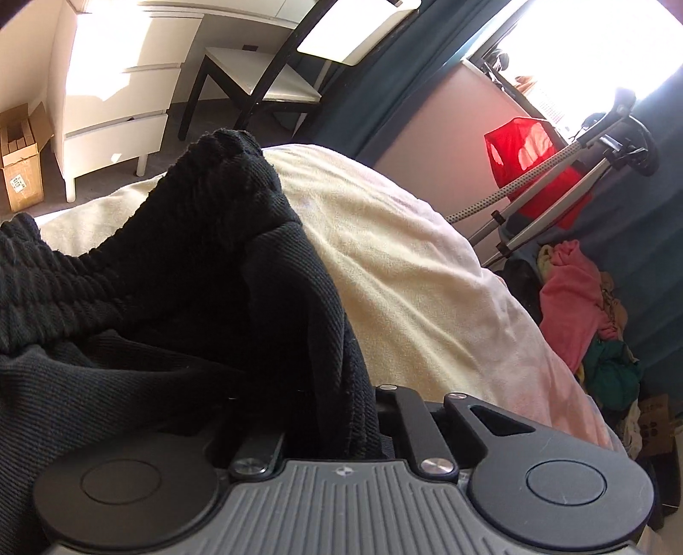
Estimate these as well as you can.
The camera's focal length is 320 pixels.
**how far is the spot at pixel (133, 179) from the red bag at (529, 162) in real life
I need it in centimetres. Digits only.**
138.2

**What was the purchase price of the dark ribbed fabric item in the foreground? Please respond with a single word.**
Indeterminable

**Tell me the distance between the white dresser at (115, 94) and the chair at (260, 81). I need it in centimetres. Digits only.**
46.7

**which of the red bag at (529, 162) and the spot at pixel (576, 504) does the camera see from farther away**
red bag at (529, 162)

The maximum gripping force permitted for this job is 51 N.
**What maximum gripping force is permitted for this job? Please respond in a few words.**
51 N at most

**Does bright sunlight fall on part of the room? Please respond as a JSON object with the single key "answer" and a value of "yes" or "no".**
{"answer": "yes"}

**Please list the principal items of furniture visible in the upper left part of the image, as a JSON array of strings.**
["white chest of drawers", "chair with a black frame and white seat"]

